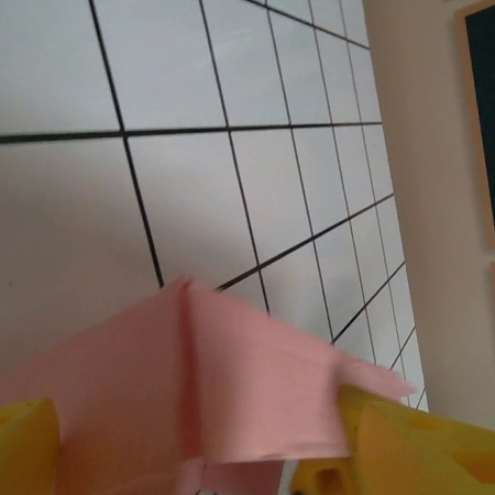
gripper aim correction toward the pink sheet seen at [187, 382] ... left by 0.2 inches / up by 0.4 inches
